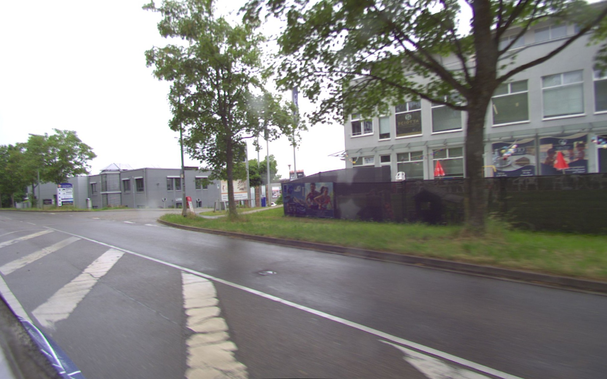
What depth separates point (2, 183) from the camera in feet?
152

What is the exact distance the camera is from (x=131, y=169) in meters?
47.7

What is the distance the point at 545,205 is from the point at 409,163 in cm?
1318

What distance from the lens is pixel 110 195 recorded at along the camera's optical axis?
45.8m

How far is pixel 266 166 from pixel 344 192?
1192 cm

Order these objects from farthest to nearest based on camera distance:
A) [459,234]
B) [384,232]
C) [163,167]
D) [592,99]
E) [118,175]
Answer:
[163,167], [118,175], [592,99], [384,232], [459,234]

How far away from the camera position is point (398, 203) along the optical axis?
43.3 ft

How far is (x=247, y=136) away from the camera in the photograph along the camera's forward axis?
1425 cm

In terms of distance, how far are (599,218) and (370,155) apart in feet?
52.5

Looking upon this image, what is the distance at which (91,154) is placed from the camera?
35.0 m

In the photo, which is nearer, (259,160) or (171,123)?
(171,123)

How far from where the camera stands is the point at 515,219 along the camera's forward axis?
273 inches

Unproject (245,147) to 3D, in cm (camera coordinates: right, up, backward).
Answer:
(-252, 186, -1499)

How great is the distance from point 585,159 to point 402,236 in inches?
657

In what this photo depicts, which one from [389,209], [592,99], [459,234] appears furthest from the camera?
[592,99]

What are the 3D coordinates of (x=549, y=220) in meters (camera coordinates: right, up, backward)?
(7.96, -1.00, -10.01)

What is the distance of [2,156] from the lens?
45.3 m

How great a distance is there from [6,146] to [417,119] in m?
56.7

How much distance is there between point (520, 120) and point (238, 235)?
727 inches

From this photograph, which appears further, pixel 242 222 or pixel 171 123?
pixel 171 123

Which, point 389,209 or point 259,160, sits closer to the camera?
point 389,209

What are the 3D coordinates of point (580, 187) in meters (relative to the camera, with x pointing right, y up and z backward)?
(8.52, 0.02, -9.53)

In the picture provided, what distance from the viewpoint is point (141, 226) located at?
14.4m
